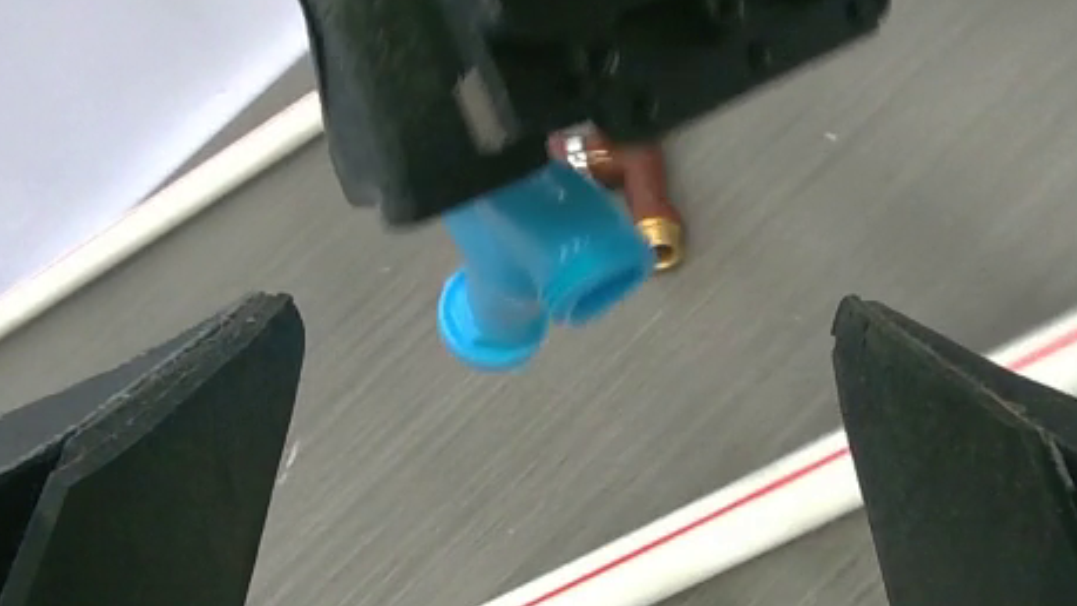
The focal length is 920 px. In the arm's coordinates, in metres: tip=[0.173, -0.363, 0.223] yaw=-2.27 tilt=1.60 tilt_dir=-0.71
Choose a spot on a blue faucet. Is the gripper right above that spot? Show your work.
Blue faucet: at (529, 264)
Going straight down, the gripper lands at: (568, 324)
Error right in the picture ≈ -0.002 m
Error up in the picture ≈ 0.007 m
Picture right, in the arm's axes = (cos(yaw), sin(yaw)) = (cos(-2.27), sin(-2.27)) = (-0.644, -0.765)
Picture up, in the arm's axes = (-sin(yaw), cos(yaw)) = (0.765, -0.644)
Move = error right · picture right + error up · picture up = -0.002 · (-0.644, -0.765) + 0.007 · (0.765, -0.644) = (0.007, -0.003) m
New position = tip + move = (0.173, -0.363) + (0.007, -0.003) = (0.180, -0.366) m
Length of the move = √(0.007² + (-0.003)²) = 0.008 m
Lined up (within 0.02 m)? 0.008 < 0.02, so yes
